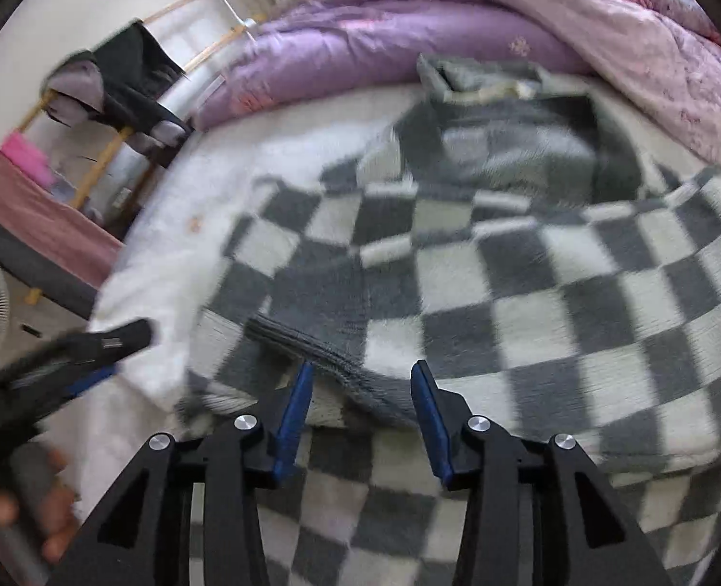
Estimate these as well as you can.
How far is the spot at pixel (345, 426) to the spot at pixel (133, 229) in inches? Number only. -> 22.7
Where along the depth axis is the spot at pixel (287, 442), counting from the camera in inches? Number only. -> 3.0
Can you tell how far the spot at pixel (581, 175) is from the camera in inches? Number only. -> 6.8
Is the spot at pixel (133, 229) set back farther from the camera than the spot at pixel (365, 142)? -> Yes
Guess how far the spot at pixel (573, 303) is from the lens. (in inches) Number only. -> 6.0
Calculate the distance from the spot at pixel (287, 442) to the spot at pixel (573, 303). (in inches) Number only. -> 7.0
